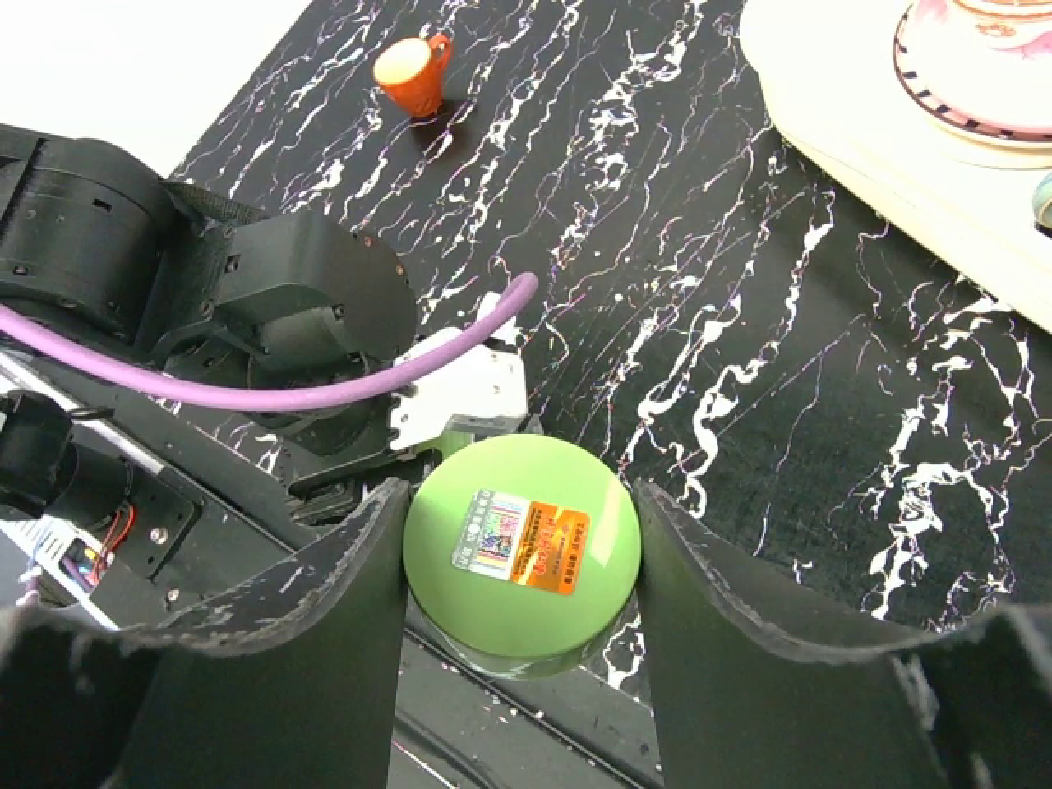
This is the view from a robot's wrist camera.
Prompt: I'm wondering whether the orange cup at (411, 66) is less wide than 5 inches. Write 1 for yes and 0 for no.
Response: 1

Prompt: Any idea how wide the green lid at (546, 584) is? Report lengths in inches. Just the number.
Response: 2

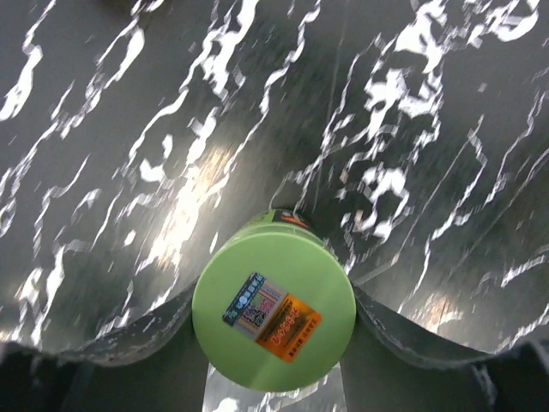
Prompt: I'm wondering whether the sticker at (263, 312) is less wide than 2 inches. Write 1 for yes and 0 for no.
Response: 1

